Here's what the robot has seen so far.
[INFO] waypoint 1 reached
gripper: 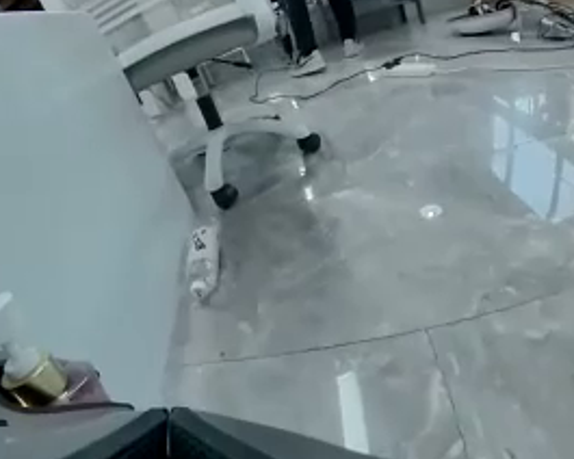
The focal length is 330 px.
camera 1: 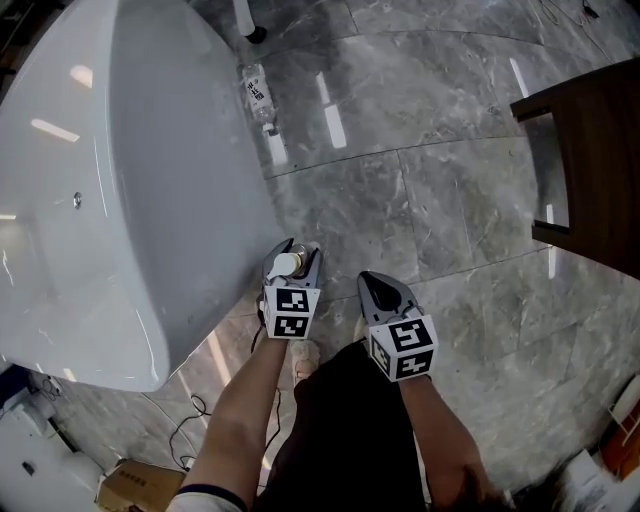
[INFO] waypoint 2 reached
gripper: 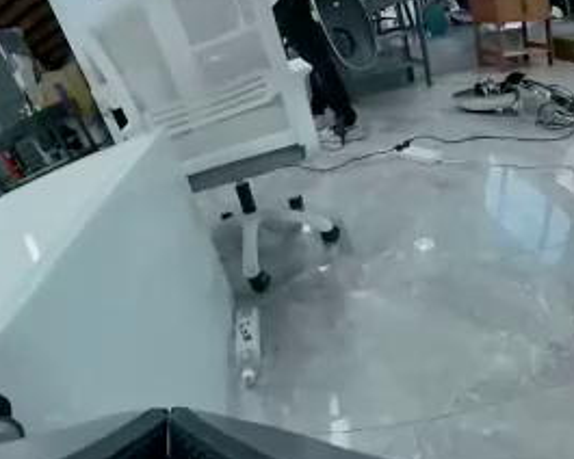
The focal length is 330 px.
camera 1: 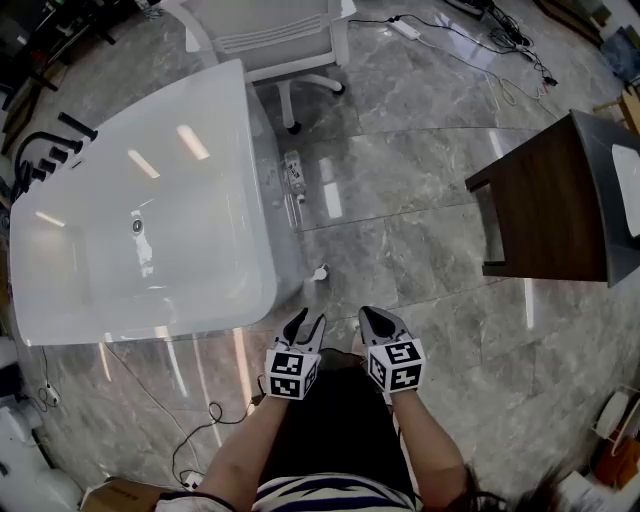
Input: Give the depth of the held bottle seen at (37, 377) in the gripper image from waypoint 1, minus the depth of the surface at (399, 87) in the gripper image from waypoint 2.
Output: -253.1 centimeters
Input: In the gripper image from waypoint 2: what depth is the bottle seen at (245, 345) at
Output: 75.9 centimeters
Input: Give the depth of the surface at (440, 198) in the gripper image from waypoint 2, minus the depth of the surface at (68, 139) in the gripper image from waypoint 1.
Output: 86.4 centimeters
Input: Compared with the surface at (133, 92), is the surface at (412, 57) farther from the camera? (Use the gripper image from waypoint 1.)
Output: yes
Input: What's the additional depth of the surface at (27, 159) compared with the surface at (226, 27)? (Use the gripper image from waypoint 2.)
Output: 192.2 centimeters
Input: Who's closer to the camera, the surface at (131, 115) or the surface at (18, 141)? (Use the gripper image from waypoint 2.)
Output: the surface at (131, 115)
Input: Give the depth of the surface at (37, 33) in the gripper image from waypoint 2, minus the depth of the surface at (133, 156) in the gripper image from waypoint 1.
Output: 247.8 centimeters
